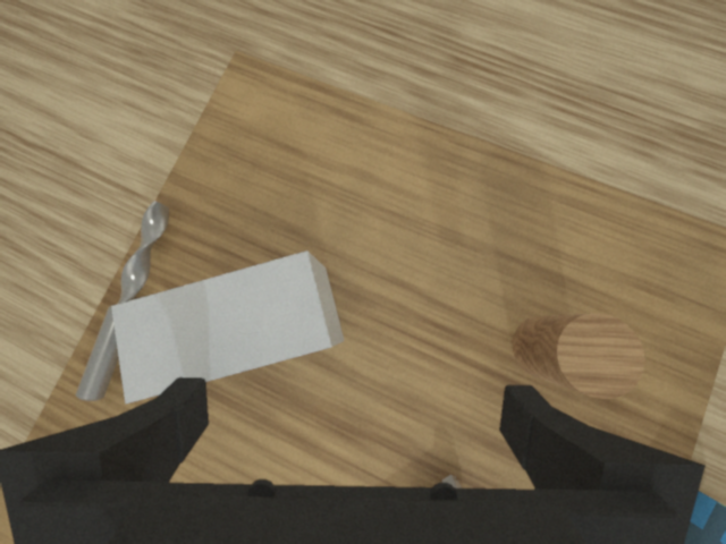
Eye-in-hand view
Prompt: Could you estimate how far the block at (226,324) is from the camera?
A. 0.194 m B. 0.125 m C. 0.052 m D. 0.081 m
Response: B

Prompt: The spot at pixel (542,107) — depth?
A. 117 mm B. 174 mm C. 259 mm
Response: B

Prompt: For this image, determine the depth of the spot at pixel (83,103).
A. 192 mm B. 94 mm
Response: A

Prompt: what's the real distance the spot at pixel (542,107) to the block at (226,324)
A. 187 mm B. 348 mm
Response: A

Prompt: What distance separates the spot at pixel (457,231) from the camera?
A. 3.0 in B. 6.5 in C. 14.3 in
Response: B

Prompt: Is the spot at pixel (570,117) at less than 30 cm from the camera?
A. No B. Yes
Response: B

